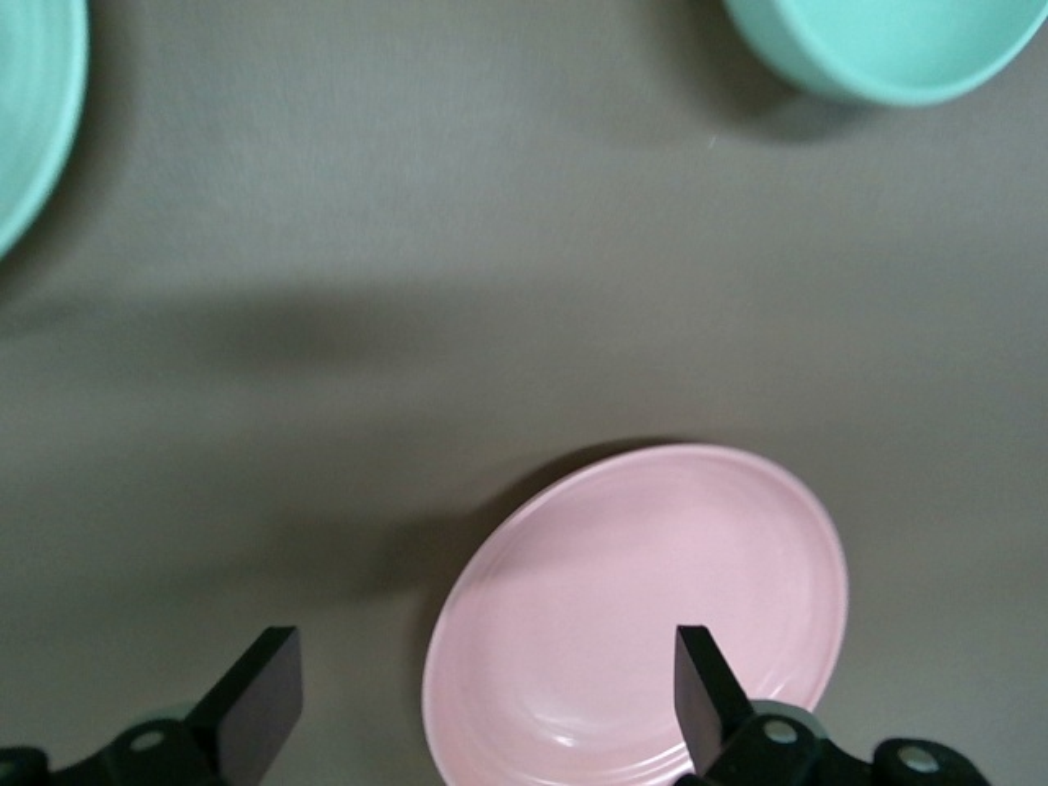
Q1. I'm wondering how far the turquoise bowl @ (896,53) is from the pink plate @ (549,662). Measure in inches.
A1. 11.3 in

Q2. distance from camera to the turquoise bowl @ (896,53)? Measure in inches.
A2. 9.5 in

